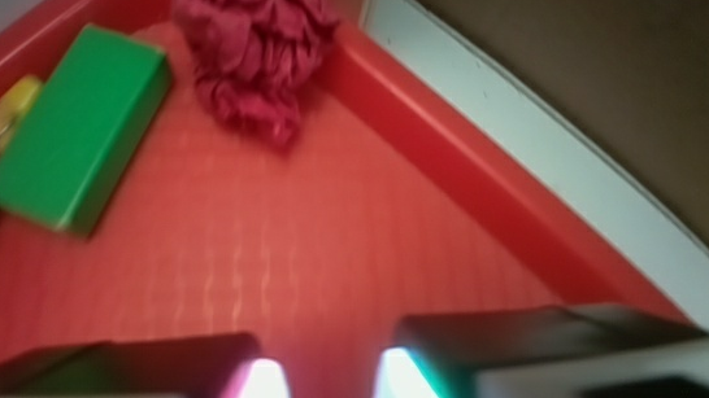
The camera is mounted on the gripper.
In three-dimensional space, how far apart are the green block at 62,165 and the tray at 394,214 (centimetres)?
10.0 cm
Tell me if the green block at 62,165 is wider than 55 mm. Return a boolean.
false
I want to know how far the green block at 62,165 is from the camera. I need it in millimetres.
118 mm
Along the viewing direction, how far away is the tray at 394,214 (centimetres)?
14.0 cm
